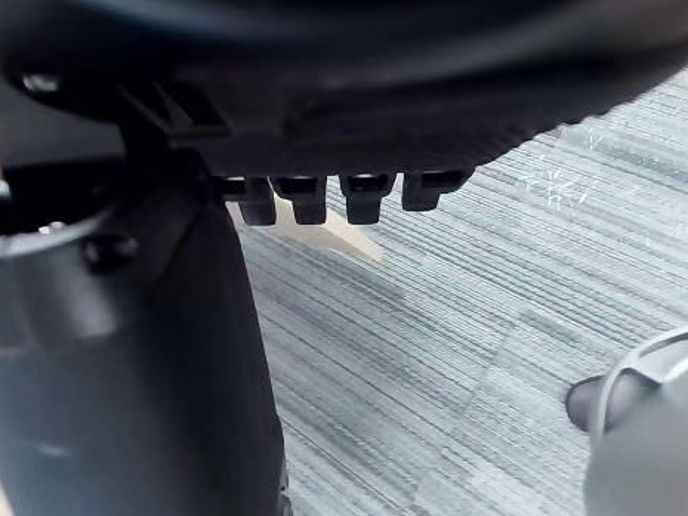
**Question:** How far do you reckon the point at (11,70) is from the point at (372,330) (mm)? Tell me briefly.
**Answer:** Best guess: 586 millimeters.

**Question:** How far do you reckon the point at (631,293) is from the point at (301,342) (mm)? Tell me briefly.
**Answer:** Best guess: 412 millimeters.

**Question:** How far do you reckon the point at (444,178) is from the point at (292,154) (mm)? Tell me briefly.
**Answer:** Best guess: 48 millimeters.

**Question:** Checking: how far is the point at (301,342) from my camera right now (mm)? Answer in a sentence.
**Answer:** That's 644 millimeters.

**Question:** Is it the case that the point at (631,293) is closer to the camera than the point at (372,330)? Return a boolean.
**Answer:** True

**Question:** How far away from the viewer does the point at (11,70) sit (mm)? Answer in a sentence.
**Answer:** It's 44 millimeters away.

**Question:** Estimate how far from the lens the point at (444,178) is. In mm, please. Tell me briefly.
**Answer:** Roughly 108 millimeters.

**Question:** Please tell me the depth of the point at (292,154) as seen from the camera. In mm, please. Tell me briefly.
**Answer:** Depth: 72 millimeters.

